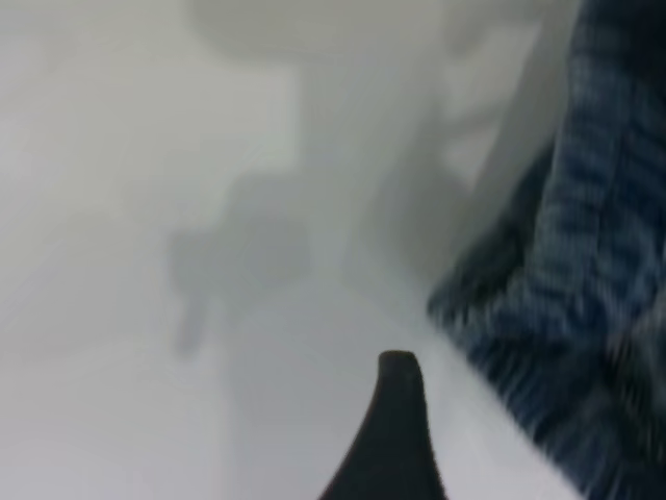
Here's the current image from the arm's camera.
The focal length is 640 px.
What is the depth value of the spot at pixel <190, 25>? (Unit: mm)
Roughly 200 mm.
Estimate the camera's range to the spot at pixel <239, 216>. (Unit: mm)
Depth: 214 mm.
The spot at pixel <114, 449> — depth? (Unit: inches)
About 9.0 in.
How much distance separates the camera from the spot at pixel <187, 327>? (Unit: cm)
The camera is 22.0 cm from the spot at pixel <187, 327>.
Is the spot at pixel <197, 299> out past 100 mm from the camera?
yes
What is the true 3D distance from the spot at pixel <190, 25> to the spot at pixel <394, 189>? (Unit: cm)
Estimated: 8.3 cm.
